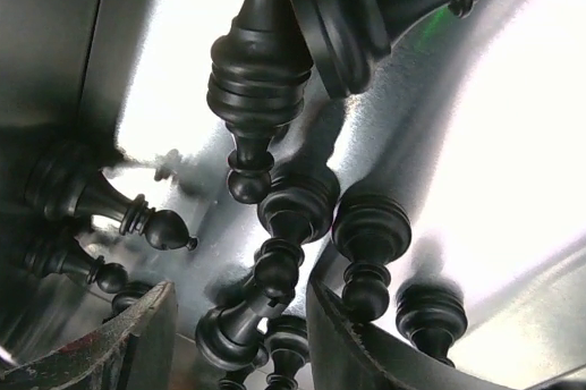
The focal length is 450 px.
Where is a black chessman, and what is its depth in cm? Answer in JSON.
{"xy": [261, 60], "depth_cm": 8.4}
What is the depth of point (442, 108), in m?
0.101
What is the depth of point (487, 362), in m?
0.160
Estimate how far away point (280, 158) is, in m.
0.120
